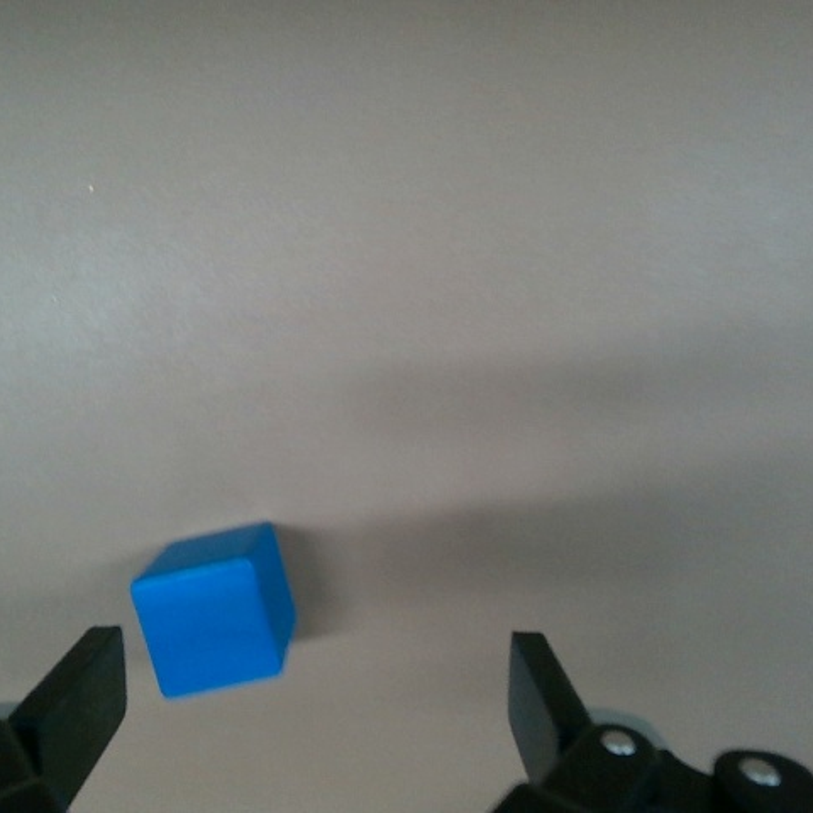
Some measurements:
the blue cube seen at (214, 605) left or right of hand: left
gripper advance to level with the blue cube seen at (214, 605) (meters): 0.08
